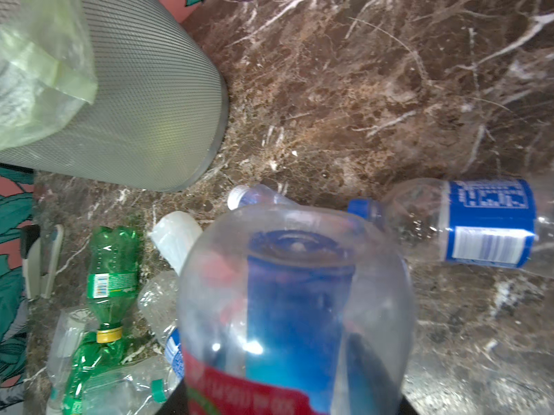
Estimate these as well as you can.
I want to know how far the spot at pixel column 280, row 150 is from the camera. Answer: It's 0.29 metres away.
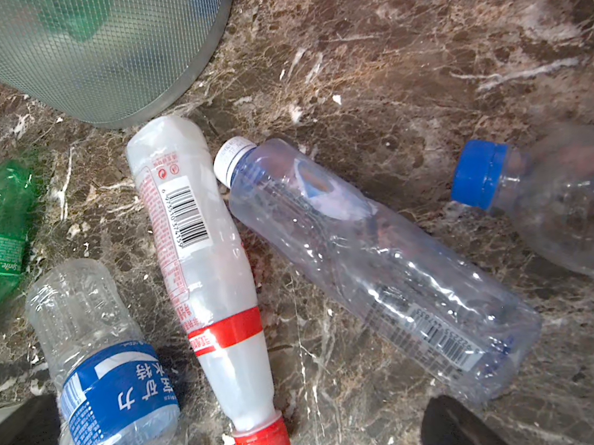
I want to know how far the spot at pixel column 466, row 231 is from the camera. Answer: It's 0.23 metres away.
